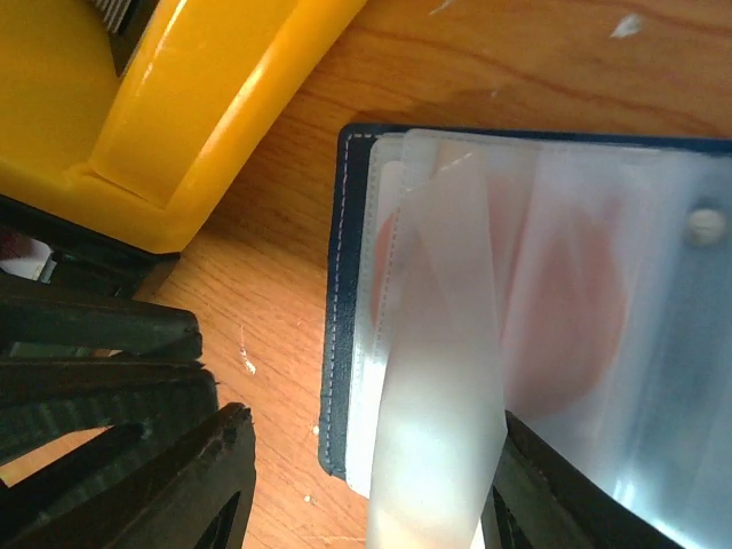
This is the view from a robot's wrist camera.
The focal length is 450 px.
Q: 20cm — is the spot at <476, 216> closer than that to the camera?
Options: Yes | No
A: Yes
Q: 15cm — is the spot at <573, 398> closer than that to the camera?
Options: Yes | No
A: Yes
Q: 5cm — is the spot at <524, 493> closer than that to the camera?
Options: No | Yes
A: No
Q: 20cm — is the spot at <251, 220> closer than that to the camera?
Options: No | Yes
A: Yes
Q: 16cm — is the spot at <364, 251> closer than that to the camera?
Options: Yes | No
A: Yes
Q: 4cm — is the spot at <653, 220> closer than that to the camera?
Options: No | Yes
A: No
